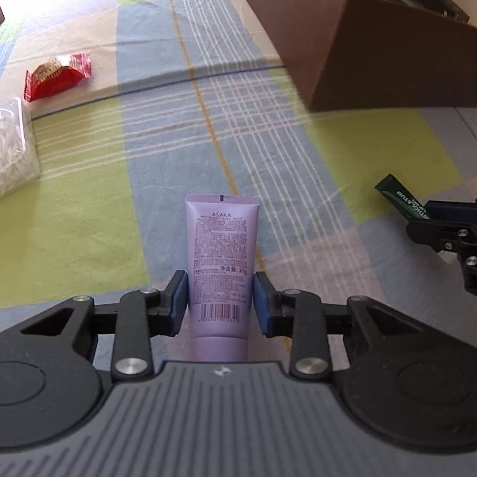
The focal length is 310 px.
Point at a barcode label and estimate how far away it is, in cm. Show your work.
Pixel: (210, 312)
Endpoints: (200, 312), (239, 313)
Apparent size = √((239 − 200)² + (313 − 312)²) = 39 px
Actual size ≈ 1.8 cm
Depth = focal length × actual size / apparent size = 310 × 1.8 / 39 = 14.3 cm
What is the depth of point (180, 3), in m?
0.334
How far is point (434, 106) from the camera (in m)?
0.278
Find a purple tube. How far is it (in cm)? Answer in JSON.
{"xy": [222, 224], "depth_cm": 16.0}
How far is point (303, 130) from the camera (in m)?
0.250
